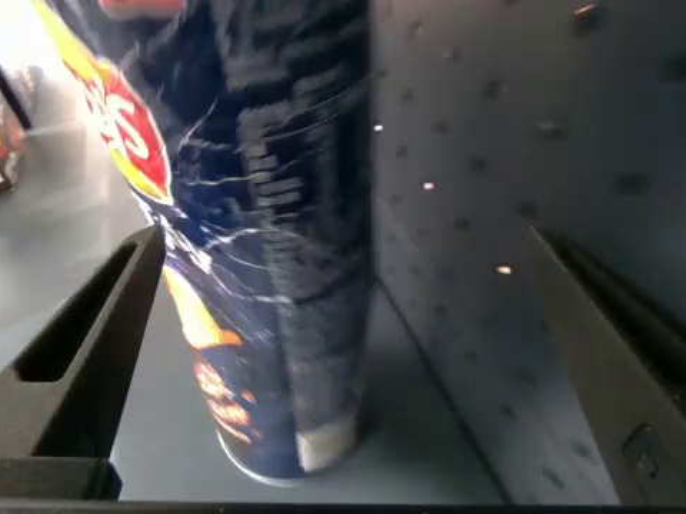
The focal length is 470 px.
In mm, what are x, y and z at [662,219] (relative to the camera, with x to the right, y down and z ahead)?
(61, -7, 93)

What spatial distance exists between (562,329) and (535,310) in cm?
3.4

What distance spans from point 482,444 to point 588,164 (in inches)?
5.66

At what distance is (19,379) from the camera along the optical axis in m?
0.073

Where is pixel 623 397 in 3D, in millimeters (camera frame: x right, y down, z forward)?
(50, 25, 86)

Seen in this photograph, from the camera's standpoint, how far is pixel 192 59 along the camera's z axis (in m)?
0.076

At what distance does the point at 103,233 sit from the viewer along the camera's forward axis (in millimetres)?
327

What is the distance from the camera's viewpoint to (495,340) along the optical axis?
16.7cm

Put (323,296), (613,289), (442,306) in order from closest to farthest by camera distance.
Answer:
(613,289) → (323,296) → (442,306)

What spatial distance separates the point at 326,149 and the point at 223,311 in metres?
0.055

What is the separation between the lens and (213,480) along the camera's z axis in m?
0.209

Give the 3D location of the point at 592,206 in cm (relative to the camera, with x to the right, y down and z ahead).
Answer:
(5.5, -1.1, 10.7)

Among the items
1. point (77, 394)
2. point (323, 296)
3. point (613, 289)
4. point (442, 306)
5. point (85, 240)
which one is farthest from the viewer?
point (85, 240)

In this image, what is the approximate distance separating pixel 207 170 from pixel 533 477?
158 millimetres

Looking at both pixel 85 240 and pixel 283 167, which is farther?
pixel 85 240

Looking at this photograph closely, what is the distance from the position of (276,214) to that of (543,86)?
6.7cm

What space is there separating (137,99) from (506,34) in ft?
0.278

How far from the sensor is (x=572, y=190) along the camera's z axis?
11.1cm

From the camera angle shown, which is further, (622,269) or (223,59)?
(622,269)

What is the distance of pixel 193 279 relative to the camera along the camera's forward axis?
0.119m

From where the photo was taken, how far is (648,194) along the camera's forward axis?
9.4 cm

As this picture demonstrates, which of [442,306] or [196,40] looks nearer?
[196,40]

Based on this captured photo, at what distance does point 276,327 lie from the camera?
12.7 cm
